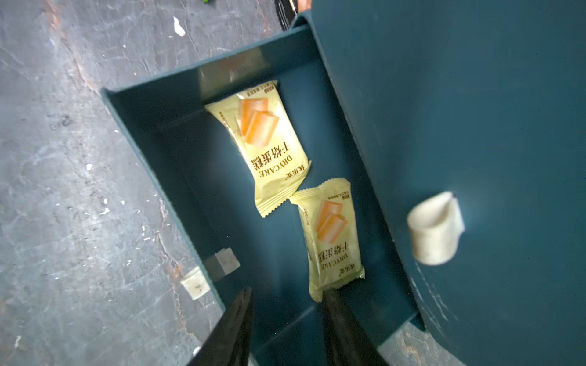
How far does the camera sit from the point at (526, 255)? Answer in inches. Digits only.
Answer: 2.4
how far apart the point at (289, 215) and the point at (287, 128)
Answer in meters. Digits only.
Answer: 0.064
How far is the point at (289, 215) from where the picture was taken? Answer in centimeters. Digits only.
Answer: 16.8
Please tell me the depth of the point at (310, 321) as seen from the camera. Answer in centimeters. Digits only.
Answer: 17.2
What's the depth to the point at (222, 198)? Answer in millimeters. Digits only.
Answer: 150
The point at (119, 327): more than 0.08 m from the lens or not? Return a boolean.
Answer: true
